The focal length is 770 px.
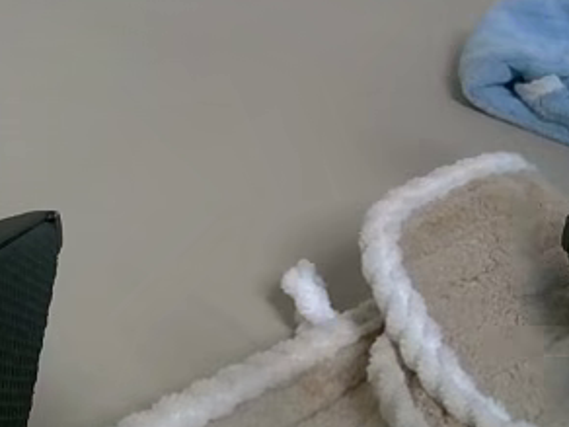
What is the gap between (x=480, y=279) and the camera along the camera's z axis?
0.240 m

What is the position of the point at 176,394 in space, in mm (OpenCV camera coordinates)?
(-25, 41, 177)

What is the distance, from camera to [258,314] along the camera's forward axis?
21.5 cm

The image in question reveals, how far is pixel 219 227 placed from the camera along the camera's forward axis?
24.5cm

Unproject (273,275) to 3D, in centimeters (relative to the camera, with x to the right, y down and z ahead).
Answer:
(-0.3, 1.8, 23.0)

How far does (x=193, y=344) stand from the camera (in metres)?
0.199

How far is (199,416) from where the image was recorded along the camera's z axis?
0.173 meters

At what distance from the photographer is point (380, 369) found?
0.648 feet

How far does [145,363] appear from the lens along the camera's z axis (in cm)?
18.8

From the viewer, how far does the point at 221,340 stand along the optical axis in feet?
0.664

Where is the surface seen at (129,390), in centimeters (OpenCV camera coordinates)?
(-3.6, 4.1, 17.9)

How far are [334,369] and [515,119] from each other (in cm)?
24.1

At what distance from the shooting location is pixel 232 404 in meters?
0.179
